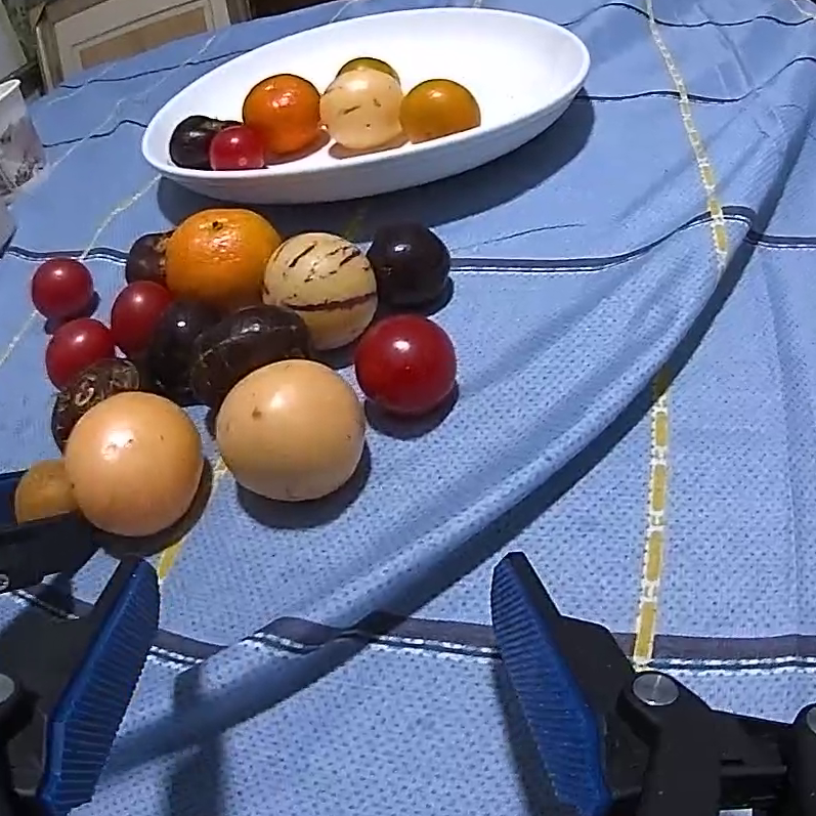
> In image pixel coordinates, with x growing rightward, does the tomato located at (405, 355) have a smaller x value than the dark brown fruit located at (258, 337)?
No
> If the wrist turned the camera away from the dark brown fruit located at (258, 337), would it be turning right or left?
Right
